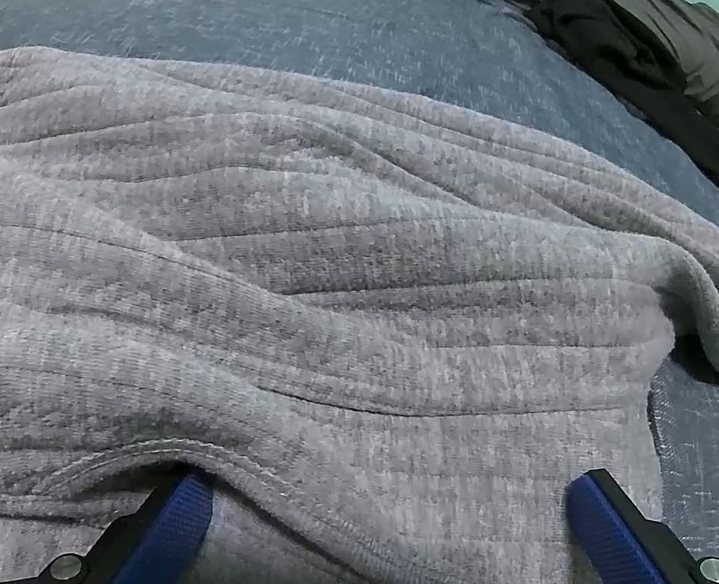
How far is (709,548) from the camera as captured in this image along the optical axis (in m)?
0.123

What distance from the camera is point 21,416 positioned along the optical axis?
80 mm

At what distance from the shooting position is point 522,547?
100 millimetres

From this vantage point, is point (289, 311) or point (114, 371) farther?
point (289, 311)

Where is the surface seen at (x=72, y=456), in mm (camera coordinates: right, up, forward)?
(-63, -34, 85)

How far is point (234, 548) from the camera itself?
9.4 centimetres

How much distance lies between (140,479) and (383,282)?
79mm

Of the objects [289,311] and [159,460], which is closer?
[159,460]

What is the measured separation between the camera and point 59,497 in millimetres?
84

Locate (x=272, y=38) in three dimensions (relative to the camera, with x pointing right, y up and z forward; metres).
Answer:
(-0.055, 0.157, 0.260)

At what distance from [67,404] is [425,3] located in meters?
0.513

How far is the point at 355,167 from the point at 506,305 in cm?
6.2

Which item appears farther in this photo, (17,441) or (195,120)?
(195,120)

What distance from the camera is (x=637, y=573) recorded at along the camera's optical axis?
6.8 centimetres

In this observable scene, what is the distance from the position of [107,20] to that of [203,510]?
0.950ft

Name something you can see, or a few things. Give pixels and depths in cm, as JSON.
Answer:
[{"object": "blue bedspread", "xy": [158, 4], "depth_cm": 26.7}]

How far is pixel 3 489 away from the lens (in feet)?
0.258

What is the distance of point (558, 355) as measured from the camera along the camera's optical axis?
13.1 centimetres
